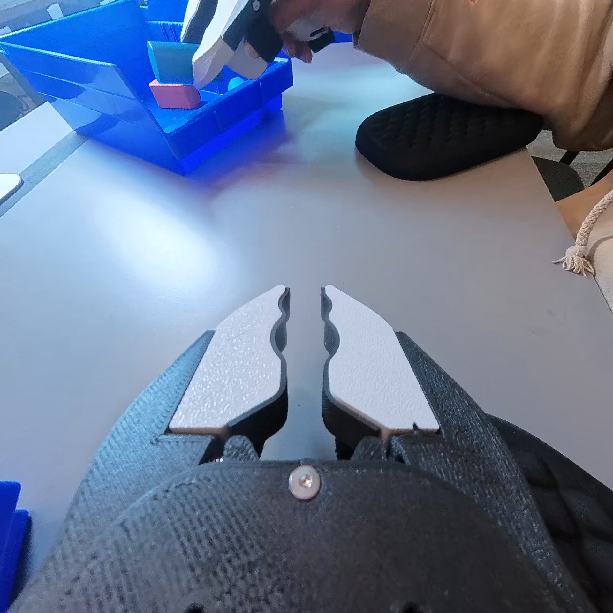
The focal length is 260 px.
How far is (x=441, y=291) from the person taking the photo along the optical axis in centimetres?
18.6

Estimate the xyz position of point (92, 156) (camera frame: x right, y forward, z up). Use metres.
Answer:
(-0.289, 0.347, 0.202)

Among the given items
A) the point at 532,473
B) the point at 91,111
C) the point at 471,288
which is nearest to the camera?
the point at 532,473

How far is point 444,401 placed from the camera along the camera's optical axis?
7.0 cm

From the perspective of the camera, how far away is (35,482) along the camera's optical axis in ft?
0.471

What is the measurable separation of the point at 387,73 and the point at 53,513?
1.994ft

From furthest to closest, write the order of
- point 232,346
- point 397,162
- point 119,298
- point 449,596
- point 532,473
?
point 397,162
point 119,298
point 532,473
point 232,346
point 449,596

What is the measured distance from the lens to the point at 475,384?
0.149m

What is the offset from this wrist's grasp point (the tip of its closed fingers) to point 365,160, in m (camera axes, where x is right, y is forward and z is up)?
(0.065, 0.139, 0.152)

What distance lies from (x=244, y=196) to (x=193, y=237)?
7.0cm

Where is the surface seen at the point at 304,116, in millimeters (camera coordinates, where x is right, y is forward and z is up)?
(-3, 353, 261)

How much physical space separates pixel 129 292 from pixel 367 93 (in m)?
0.411

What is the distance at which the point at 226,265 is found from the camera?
21.9 centimetres

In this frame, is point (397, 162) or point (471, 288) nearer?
point (471, 288)

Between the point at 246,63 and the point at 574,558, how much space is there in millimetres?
396

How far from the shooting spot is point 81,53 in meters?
0.368

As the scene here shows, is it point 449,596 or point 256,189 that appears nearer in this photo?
point 449,596

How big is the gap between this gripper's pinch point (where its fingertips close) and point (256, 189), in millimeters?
182

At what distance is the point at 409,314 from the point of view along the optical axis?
0.178 m

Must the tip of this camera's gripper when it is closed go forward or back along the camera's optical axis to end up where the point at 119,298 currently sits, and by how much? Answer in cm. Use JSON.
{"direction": "forward", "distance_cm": 6.6}

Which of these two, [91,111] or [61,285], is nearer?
[61,285]

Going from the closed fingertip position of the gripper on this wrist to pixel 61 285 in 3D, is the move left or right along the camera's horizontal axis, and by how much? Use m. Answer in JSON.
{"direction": "left", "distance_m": 0.213}

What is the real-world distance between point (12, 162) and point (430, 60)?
1.792 feet

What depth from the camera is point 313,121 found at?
1.127 feet

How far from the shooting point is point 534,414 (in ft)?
0.455

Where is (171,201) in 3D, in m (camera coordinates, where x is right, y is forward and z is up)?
(-0.145, 0.277, 0.113)

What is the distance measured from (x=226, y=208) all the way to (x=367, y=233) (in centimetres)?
14.3
